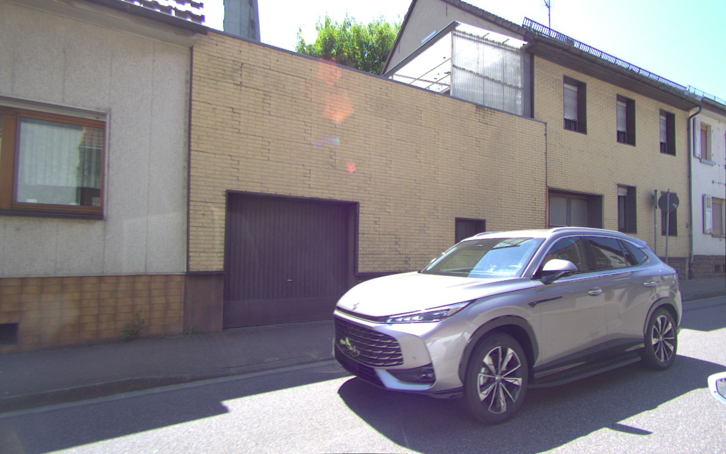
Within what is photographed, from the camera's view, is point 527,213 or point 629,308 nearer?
point 629,308

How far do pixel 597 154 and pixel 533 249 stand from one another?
802 centimetres

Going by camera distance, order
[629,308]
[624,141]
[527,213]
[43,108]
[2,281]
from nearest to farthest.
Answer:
[629,308]
[2,281]
[43,108]
[527,213]
[624,141]

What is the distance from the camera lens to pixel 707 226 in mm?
14899

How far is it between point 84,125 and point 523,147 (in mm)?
8959

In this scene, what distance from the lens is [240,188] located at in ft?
19.6

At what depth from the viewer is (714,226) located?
15256 millimetres

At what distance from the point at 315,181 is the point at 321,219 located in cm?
77

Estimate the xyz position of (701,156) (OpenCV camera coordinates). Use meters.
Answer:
(13.37, -2.82, 14.84)

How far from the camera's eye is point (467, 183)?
838 centimetres

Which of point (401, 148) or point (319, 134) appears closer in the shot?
point (319, 134)

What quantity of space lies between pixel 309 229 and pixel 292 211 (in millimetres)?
455

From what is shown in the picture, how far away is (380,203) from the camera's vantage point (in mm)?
7249

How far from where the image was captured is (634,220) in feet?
39.7

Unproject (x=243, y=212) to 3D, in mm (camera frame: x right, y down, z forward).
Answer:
(-2073, -281, 6298)

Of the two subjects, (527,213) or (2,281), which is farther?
(527,213)

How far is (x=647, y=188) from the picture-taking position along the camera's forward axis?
12479 mm

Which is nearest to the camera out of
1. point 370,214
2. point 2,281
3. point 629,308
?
point 629,308

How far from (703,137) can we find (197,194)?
18768 mm

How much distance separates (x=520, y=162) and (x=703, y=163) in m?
10.8

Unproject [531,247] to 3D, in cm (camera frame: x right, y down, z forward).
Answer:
(231, 23, 520)

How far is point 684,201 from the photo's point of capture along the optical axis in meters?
13.6

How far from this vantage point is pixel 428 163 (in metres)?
7.85
